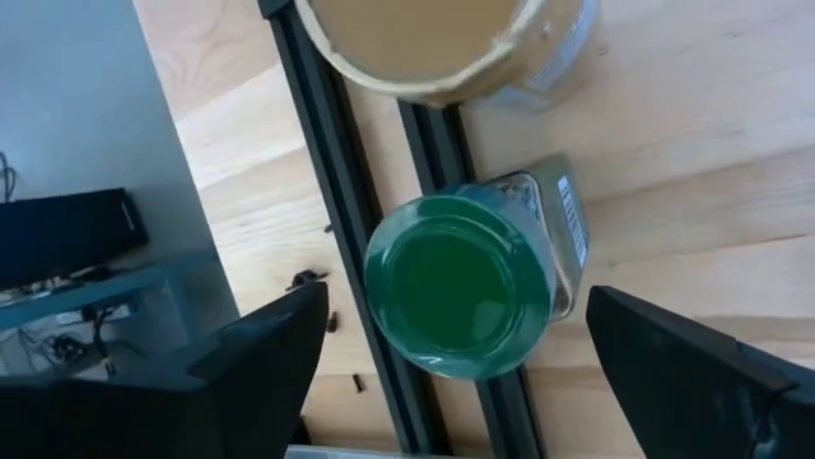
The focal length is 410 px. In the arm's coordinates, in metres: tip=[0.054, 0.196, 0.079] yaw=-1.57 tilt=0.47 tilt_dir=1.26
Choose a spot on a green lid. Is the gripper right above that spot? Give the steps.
Green lid: at (461, 283)
Where the gripper would land: (449, 306)
Gap right in the picture ≈ 0.007 m
Gap up in the picture ≈ 0.009 m
Picture right, in the arm's axes = (cos(yaw), sin(yaw)) = (cos(-1.57), sin(-1.57)) = (0.001, -1.000)
Picture up, in the arm's axes = (-sin(yaw), cos(yaw)) = (1.000, 0.001)
Move = gap right × picture right + gap up × picture up = 0.007 × (0.001, -1.000) + 0.009 × (1.000, 0.001) = (0.009, -0.007) m
New position = tip + move = (0.054, 0.196) + (0.009, -0.007) = (0.063, 0.189) m
Distance to move = √(0.009² + (-0.007)²) = 0.011 m
Lined up (within 0.02 m)? 0.011 < 0.02, so yes
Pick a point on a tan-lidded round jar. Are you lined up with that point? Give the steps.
Tan-lidded round jar: at (433, 46)
Where the gripper would land: (449, 306)
Gap right in the picture ≈ 0.002 m
Gap up in the picture ≈ 0.061 m
Picture right, in the arm's axes = (cos(yaw), sin(yaw)) = (cos(-1.57), sin(-1.57)) = (0.001, -1.000)
Picture up, in the arm's axes = (-sin(yaw), cos(yaw)) = (1.000, 0.001)
Move = gap right × picture right + gap up × picture up = 0.002 × (0.001, -1.000) + 0.061 × (1.000, 0.001) = (0.061, -0.002) m
New position = tip + move = (0.054, 0.196) + (0.061, -0.002) = (0.115, 0.194) m
Distance to move = √(0.061² + (-0.002)²) = 0.061 m
Lined up (within 0.02 m)? 0.061 ≥ 0.02, so no
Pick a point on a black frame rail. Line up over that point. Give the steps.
Black frame rail: at (340, 191)
Where the gripper would land: (449, 306)
Gap right in the picture ≈ -0.093 m
Gap up in the picture ≈ 0.018 m
Picture right, in the arm's axes = (cos(yaw), sin(yaw)) = (cos(-1.57), sin(-1.57)) = (0.001, -1.000)
Picture up, in the arm's axes = (-sin(yaw), cos(yaw)) = (1.000, 0.001)
Move = gap right × picture right + gap up × picture up = -0.093 × (0.001, -1.000) + 0.018 × (1.000, 0.001) = (0.018, 0.093) m
New position = tip + move = (0.054, 0.196) + (0.018, 0.093) = (0.072, 0.289) m
Distance to move = √(0.018² + 0.093²) = 0.095 m
Already lined up (within 0.02 m)? 0.095 ≥ 0.02, so no
